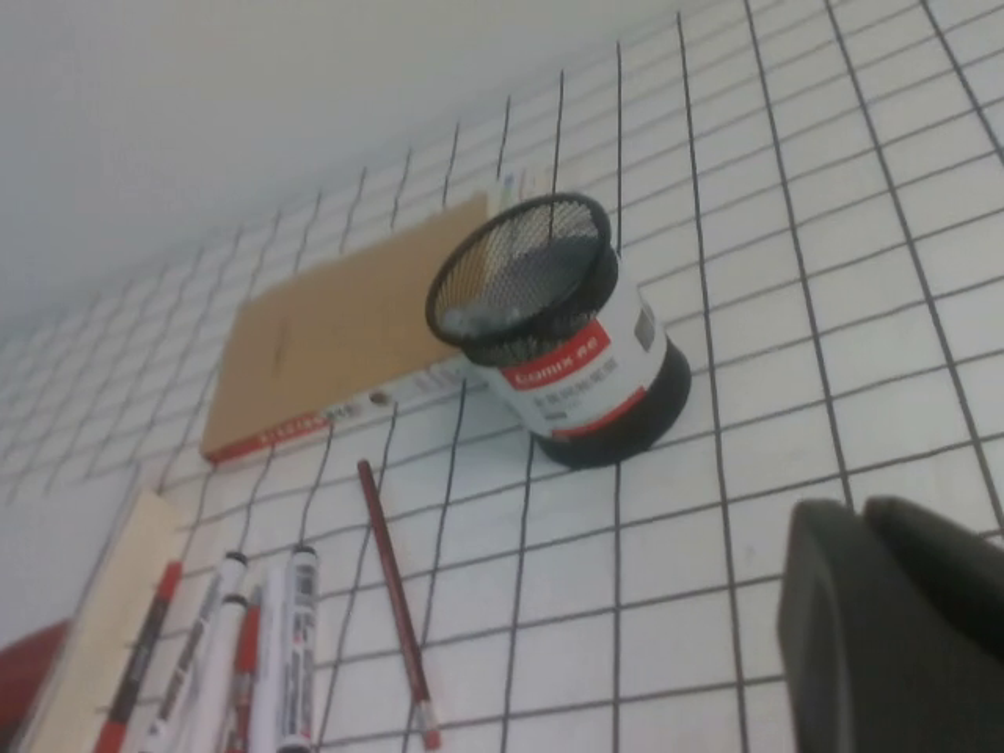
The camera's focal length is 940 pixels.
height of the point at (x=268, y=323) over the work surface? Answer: Its height is 0.028 m.
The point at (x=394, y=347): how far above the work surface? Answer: Its height is 0.020 m.
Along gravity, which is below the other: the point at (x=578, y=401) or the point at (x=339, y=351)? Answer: The point at (x=339, y=351) is lower.
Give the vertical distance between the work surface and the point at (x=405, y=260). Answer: It's 0.026 m up.
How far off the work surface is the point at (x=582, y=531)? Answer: Its height is 0.000 m.
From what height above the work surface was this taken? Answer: The camera is at 0.307 m.
